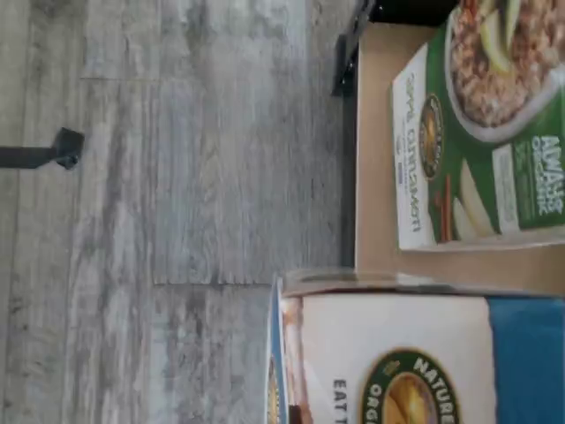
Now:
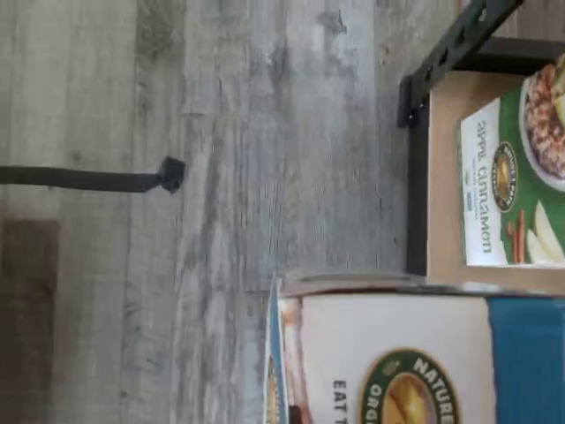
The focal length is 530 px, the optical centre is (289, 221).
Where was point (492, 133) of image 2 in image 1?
[419, 87]
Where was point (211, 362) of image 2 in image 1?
[111, 366]
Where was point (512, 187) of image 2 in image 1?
[438, 148]
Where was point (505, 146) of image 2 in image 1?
[431, 99]
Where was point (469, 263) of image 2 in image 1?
[401, 246]
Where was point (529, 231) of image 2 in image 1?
[455, 200]
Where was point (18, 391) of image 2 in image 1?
out of view
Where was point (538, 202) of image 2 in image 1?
[464, 161]
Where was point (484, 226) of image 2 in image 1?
[413, 200]
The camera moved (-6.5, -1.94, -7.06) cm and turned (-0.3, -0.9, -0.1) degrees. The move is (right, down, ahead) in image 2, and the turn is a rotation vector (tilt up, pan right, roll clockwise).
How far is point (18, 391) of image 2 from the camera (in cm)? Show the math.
Match in image 1: out of view, so can't triangulate
Depth ≈ 51.1 cm
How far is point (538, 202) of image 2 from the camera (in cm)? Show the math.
Match in image 1: (464, 161)
Lens distortion: small
With the camera's turn undone = (464, 161) rotated by (0.3, 0.9, 0.1) degrees = (473, 158)
Shift in x = 473 - 538 = -65 px
Pixels from centre = 473 - 289 = 184 px
Depth = (focal length * move right - pixels from centre * move ahead) / shift = (530 * (-6.5) - 184 * (-7.06)) / (-65) = (-3445 - (-1299.04)) / (-65) = -2145.96 / (-65) = 33.0 cm
